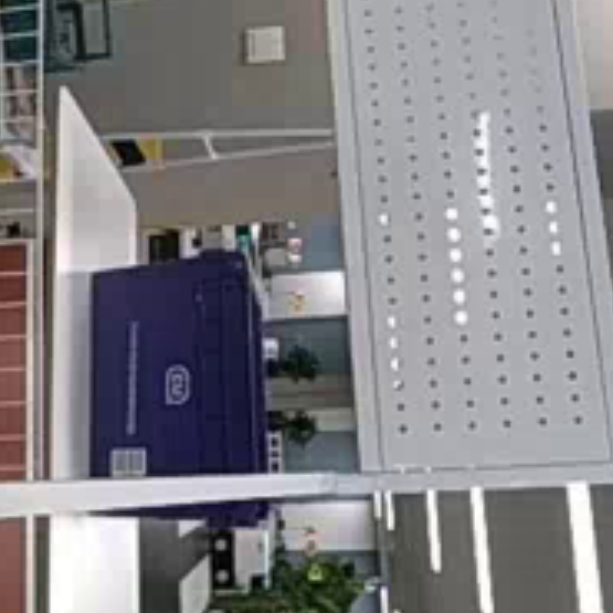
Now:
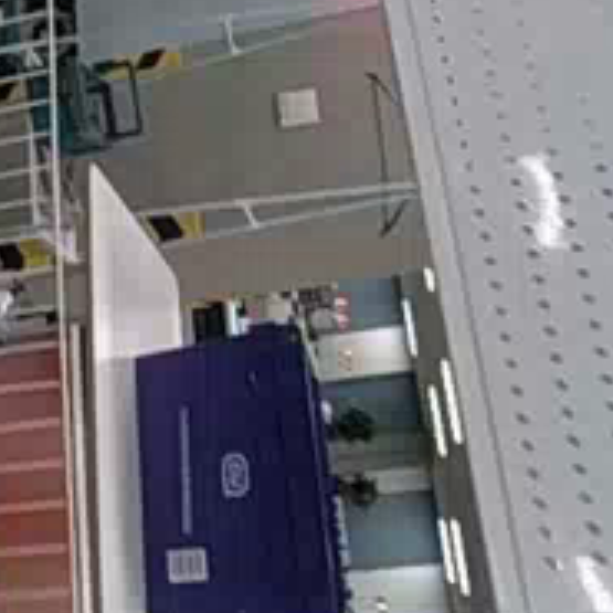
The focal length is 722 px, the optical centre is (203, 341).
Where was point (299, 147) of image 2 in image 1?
[263, 84]
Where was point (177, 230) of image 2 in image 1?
[138, 155]
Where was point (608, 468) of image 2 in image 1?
[452, 363]
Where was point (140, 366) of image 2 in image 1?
[96, 279]
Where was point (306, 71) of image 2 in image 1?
[275, 9]
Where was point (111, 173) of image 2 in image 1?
[80, 97]
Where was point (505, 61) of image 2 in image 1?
[414, 38]
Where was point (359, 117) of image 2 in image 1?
[322, 60]
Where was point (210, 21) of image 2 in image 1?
out of view
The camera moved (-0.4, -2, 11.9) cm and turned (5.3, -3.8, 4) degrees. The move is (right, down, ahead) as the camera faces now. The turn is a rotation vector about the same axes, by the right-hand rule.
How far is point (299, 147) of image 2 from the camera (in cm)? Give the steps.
Same point in image 1: (263, 84)
Lens distortion: small
Corrected for the turn = (263, 84) rotated by (-5.3, 3.8, -4) degrees = (294, 150)
Parallax in x = 294 - 299 = -5 px, too small to triangulate
Estimated depth ≈ 231.2 cm
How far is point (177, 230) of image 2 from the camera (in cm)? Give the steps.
Same point in image 1: (138, 155)
Lens distortion: small
Corrected for the turn = (138, 155) rotated by (-5.3, 3.8, -4) degrees = (177, 229)
Parallax in y = 229 - 230 = -1 px, too small to triangulate
Estimated depth ≈ 229.8 cm
